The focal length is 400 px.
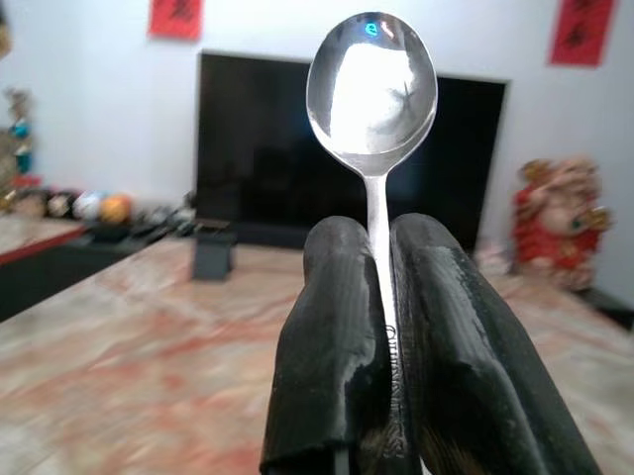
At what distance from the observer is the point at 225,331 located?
1.705 ft

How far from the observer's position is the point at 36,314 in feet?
1.71

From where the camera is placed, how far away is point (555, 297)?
2.636 feet

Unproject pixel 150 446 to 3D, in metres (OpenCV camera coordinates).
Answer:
(-0.134, 0.171, 0.322)

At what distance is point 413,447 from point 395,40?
10.7cm

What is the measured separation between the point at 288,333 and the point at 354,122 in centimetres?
7.6

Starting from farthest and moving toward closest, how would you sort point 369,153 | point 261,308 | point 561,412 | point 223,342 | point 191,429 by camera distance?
point 261,308
point 223,342
point 191,429
point 369,153
point 561,412

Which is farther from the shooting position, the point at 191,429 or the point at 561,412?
the point at 191,429

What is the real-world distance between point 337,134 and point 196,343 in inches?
16.68

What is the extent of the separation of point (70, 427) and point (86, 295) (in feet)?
0.97

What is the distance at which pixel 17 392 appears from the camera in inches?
14.71

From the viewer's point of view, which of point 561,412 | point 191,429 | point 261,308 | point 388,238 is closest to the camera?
point 561,412

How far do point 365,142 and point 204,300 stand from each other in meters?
0.54

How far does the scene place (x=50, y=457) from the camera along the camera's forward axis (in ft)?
1.00

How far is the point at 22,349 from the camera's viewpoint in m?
0.44

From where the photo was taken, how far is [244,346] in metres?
0.48

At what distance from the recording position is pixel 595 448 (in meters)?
0.36

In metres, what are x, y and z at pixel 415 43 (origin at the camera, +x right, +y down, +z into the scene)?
(0.029, -0.057, 0.119)

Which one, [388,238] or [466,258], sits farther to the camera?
[388,238]

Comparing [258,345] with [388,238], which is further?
[258,345]

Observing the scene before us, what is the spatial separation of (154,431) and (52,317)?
279mm

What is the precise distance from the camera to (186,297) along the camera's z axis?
613 mm

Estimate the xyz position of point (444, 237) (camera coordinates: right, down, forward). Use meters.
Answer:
(0.026, 0.001, 0.083)
